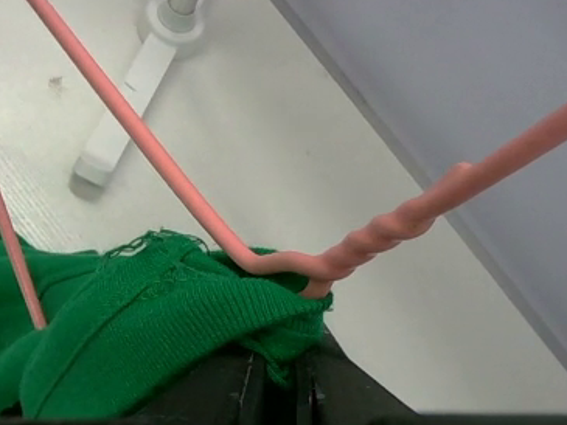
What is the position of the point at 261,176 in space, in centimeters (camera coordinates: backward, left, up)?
(-58.9, 2.1, 3.4)

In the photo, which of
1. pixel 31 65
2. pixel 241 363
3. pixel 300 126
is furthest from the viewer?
pixel 300 126

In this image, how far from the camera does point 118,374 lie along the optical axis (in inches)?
4.52

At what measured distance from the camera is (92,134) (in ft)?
1.665

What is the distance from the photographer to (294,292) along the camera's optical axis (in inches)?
4.62

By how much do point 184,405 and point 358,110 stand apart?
61.6 cm

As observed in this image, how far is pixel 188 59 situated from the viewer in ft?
1.963

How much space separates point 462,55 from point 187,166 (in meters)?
0.287

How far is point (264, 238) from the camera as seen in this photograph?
567 mm

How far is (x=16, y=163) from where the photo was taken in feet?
1.600

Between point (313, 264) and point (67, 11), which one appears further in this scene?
point (67, 11)

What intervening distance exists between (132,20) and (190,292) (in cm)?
52.6

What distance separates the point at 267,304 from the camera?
0.365 ft

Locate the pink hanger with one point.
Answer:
[100,90]

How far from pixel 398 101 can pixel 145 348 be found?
1.975 feet

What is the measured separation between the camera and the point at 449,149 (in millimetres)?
666

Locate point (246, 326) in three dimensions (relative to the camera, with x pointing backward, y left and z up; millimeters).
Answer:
(-109, 7, -20)

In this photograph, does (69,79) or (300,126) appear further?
(300,126)
